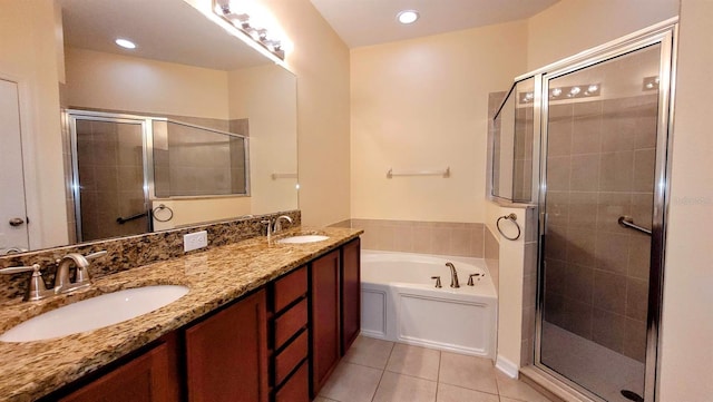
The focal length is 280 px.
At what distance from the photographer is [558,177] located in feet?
6.57

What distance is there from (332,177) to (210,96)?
1.36 metres

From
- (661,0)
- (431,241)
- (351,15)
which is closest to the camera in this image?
(661,0)

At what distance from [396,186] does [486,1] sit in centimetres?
171

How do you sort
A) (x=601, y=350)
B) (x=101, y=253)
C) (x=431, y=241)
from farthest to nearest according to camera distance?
(x=431, y=241) > (x=601, y=350) > (x=101, y=253)

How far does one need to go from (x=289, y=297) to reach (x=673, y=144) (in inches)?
67.3

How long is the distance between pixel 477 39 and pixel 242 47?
2126 millimetres

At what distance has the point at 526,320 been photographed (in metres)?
1.76

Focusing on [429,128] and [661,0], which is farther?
[429,128]

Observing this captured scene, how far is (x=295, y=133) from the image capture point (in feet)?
7.02

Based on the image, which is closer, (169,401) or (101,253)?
(169,401)

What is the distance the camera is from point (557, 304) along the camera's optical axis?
80.6 inches

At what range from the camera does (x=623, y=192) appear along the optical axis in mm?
1889

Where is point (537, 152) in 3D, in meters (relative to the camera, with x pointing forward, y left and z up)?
(1.88, -1.21, 0.33)

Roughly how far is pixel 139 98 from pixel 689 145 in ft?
7.10

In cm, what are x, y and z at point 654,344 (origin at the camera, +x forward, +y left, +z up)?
(131, -139, -67)

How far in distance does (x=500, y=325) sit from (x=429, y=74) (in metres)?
2.29

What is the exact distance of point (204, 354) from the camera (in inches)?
31.7

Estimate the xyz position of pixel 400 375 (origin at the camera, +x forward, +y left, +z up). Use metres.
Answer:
(1.80, -0.28, -1.13)

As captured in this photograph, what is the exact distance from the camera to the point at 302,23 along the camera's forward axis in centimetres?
218

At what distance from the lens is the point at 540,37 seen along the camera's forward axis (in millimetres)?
2375

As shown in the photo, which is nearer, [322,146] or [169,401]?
[169,401]

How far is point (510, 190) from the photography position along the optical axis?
7.18ft
